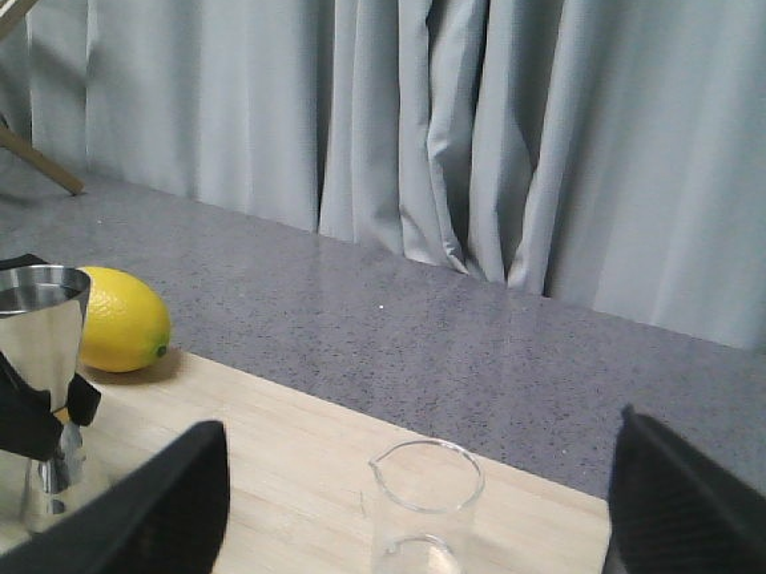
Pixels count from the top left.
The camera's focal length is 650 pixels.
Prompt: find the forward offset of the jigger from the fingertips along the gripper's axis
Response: 17.8 cm forward.

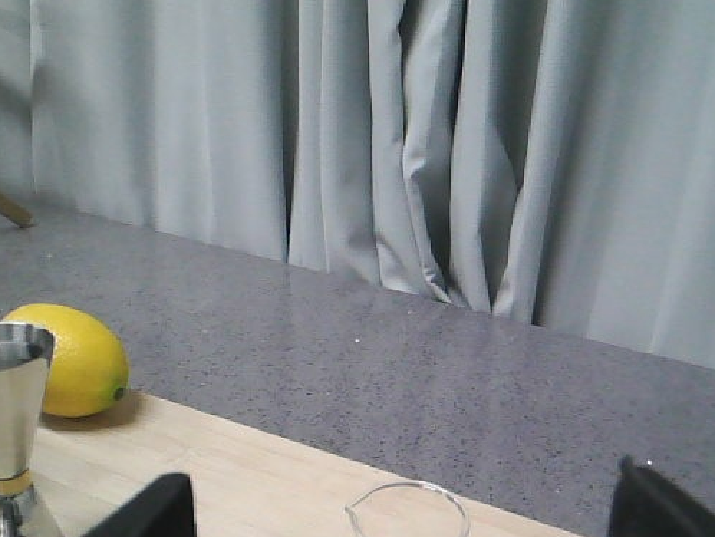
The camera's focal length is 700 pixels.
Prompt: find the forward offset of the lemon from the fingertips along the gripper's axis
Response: 27.8 cm forward.

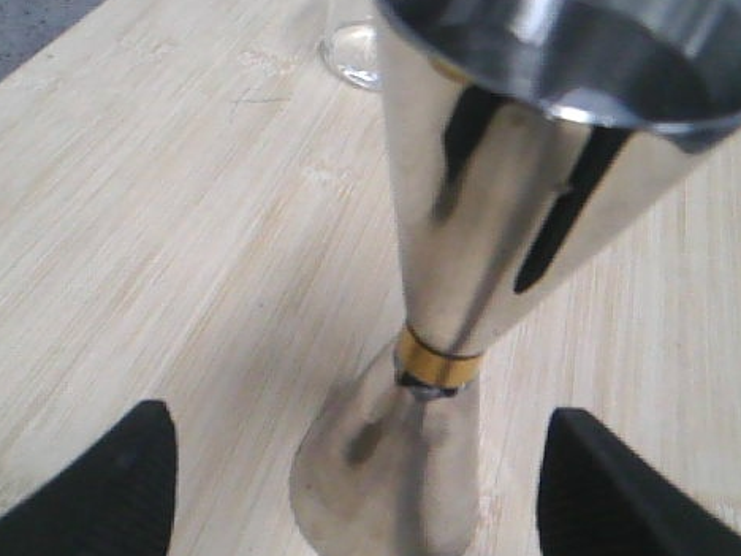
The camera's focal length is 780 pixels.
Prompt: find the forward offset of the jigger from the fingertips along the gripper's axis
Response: 0.7 cm forward.

